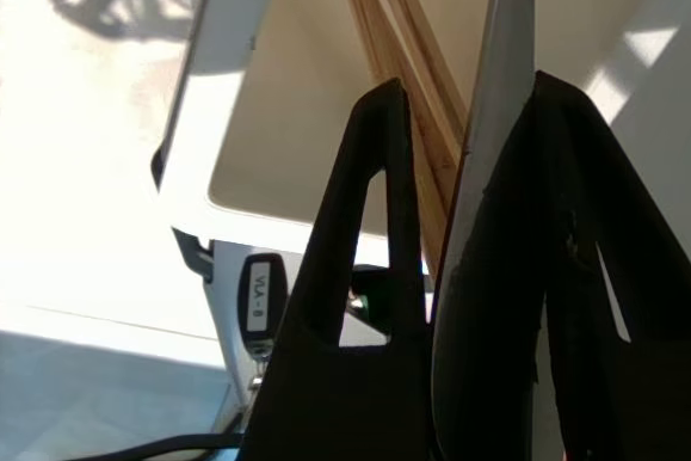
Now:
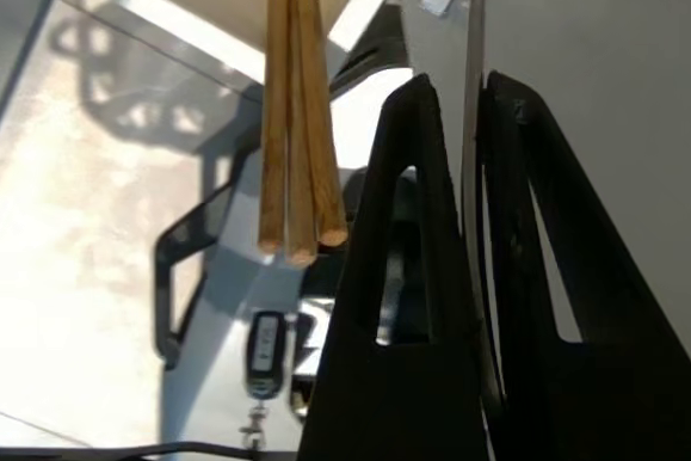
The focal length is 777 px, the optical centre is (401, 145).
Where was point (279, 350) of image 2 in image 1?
[276, 306]
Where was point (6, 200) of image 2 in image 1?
[17, 120]
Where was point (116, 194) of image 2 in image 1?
[126, 95]
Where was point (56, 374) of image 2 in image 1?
[124, 275]
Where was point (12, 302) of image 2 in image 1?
[59, 216]
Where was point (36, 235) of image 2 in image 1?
[59, 150]
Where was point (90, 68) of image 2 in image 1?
out of view
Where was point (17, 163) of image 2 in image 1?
[13, 81]
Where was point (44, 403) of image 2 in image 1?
[122, 301]
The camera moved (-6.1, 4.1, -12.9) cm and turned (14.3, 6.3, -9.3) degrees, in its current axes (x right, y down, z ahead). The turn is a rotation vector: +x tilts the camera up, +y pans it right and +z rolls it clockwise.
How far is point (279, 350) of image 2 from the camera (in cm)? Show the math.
In image 1: (276, 306)
Lens distortion: small
Corrected for the turn = (276, 306) rotated by (-14.3, -6.3, 9.3) degrees = (127, 498)
Shift in x = 127 - 279 = -152 px
Pixels from centre = 127 - 401 = -274 px
Depth = (focal length * move right - pixels from centre * move ahead) / shift = (777 * (-6.1) - (-274) * (-12.9)) / (-152) = (-4739.7 - 3534.6) / (-152) = -8274.3 / (-152) = 54.4 cm
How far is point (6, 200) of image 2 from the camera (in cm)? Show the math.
In image 1: (17, 120)
Lens distortion: small
Corrected for the turn = (17, 120) rotated by (-14.3, -6.3, 9.3) degrees = (-108, 246)
Shift in x = -108 - 6 = -114 px
Pixels from centre = -108 - 401 = -509 px
Depth = (focal length * move right - pixels from centre * move ahead) / shift = (777 * (-6.1) - (-509) * (-12.9)) / (-114) = (-4739.7 - 6566.1) / (-114) = -11305.8 / (-114) = 99.2 cm
